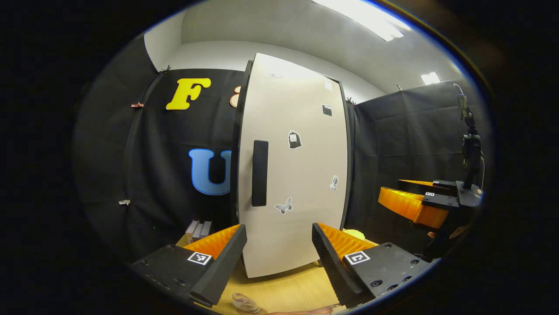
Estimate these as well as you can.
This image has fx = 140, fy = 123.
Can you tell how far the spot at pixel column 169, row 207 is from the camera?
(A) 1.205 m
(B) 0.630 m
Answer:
(B)
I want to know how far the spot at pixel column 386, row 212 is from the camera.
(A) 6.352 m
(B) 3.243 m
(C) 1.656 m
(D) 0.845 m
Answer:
(D)
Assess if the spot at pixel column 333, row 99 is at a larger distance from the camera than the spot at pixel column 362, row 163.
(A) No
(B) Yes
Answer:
(A)
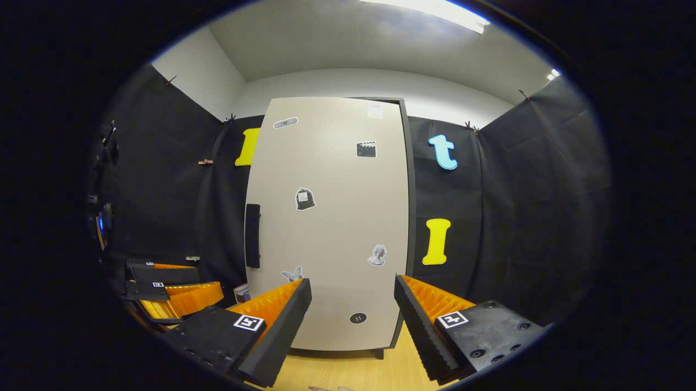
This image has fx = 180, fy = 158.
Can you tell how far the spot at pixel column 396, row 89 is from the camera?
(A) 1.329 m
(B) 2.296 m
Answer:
(A)
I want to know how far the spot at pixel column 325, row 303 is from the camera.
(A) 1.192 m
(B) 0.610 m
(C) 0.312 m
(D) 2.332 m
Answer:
(C)
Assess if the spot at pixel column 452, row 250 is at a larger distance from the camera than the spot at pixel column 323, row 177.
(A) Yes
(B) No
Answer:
(A)
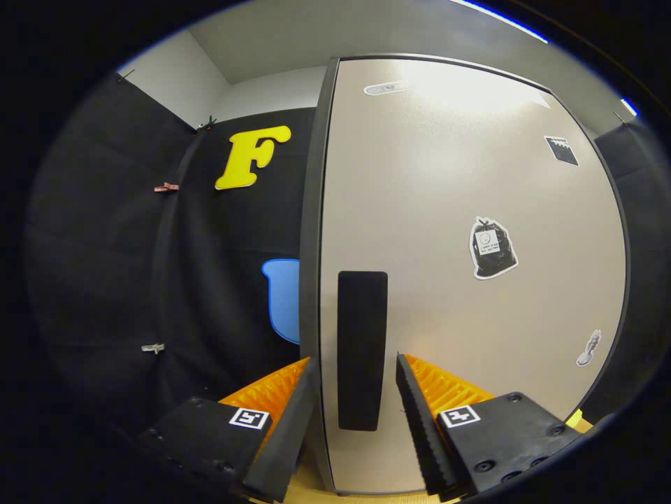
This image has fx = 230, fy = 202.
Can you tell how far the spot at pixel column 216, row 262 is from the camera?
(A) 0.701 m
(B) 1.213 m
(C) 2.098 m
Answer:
(A)
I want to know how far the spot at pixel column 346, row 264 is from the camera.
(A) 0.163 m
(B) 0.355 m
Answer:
(A)
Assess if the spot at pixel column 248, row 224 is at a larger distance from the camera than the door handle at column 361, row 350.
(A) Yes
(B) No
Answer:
(A)
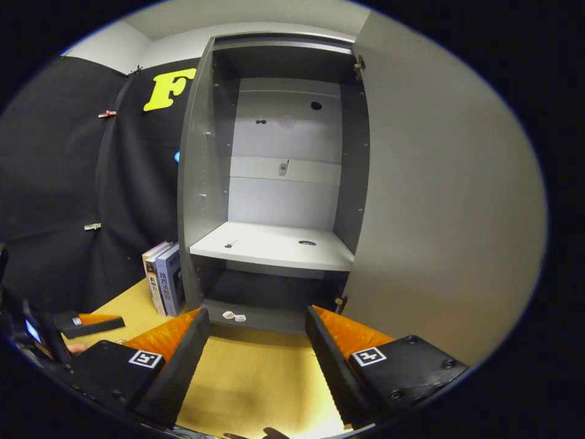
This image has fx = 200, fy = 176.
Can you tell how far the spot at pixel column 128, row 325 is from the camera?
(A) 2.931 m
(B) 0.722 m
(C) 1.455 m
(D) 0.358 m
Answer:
(D)
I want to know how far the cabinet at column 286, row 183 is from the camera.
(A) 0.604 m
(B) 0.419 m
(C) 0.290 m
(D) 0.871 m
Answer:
(A)
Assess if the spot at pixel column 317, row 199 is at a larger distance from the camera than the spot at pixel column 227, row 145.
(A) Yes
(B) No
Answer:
(A)
